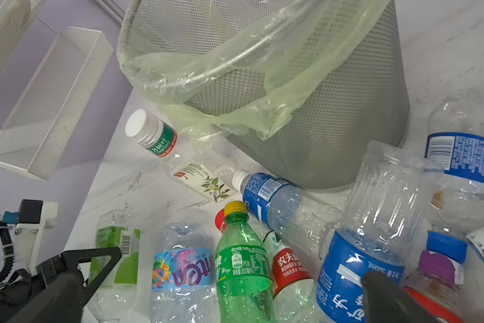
Input: What's the sideways direction that gets the gripper clear of the red label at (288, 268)? Format: JSON
Output: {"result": "left"}
Input: Sideways direction to move the gripper toward the blue-labelled bottle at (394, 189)? Format: JSON
Output: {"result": "right"}
Input: Down or up: in the picture, where is the red label compared with the blue-labelled bottle? Format: JSON
Output: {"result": "down"}
